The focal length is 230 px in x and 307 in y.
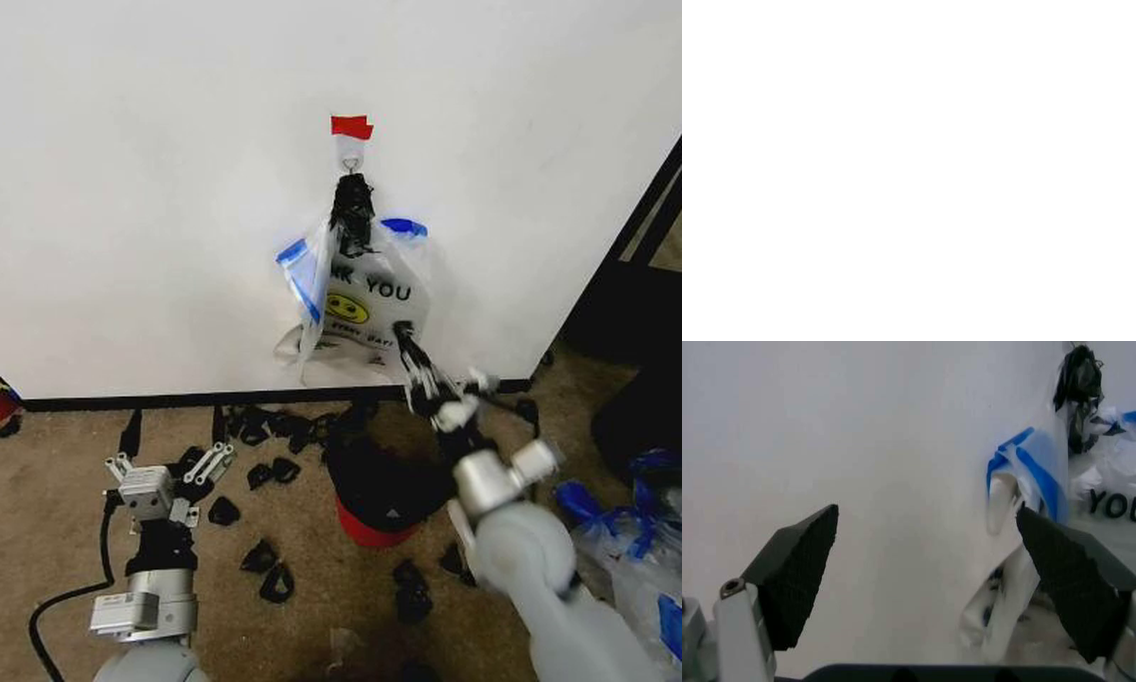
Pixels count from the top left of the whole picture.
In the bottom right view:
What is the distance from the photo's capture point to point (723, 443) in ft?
1.467

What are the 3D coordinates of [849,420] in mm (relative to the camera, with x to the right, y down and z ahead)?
(-107, -129, 428)

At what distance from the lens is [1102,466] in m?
0.382

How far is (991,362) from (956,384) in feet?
0.207

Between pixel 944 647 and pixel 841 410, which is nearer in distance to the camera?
pixel 841 410

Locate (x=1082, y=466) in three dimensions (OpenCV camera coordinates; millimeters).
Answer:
(301, -60, 394)

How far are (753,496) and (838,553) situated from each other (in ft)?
0.629

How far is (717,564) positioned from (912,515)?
0.439 m

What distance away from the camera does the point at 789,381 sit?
0.418 metres

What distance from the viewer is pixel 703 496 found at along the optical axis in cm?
47.2

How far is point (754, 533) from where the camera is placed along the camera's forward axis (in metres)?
0.485

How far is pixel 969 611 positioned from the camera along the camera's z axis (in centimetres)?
46.2

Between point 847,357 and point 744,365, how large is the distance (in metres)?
0.190

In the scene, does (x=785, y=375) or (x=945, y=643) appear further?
(x=945, y=643)

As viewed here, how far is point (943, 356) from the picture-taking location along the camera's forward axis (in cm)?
39.8

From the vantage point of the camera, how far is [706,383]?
425 millimetres

